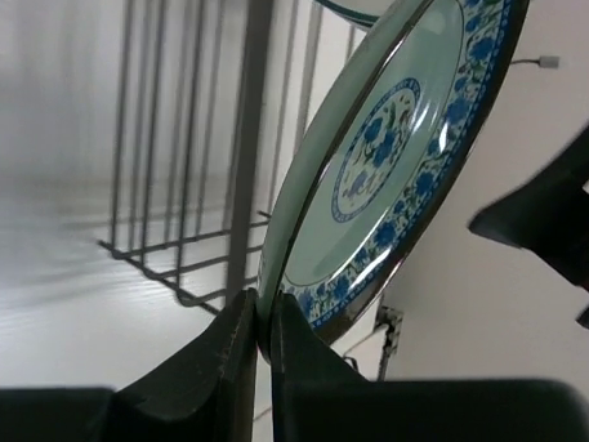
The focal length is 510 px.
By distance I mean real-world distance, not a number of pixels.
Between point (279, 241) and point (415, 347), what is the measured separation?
104.6 centimetres

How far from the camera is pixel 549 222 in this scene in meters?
0.31

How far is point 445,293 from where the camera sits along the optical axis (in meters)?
1.04

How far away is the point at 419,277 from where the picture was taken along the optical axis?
3.504ft

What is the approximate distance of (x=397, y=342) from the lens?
1091 millimetres

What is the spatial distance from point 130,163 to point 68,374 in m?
0.13

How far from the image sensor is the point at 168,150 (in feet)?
1.04

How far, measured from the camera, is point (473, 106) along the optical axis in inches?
7.15

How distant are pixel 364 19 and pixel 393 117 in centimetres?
20.1

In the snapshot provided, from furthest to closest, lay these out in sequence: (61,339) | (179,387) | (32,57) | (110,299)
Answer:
1. (110,299)
2. (61,339)
3. (32,57)
4. (179,387)

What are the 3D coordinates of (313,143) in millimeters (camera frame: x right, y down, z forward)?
(4, -16, 106)

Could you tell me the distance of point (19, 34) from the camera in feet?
0.72

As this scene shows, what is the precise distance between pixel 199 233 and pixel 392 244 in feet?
0.64

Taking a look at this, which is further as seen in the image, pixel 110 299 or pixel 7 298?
pixel 110 299

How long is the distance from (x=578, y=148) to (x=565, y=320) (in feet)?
2.45

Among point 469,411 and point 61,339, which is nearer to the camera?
point 469,411

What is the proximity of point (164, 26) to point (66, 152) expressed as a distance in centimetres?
9.7

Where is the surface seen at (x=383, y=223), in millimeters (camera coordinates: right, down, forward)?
(34, 1, 194)

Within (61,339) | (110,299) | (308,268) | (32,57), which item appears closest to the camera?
(308,268)

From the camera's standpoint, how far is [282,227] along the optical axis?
4.37 inches

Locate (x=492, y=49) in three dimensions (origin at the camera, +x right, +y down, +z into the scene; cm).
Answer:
(6.6, -5.7, 17.0)

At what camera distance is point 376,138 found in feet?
0.54

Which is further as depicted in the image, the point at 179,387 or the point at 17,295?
the point at 17,295
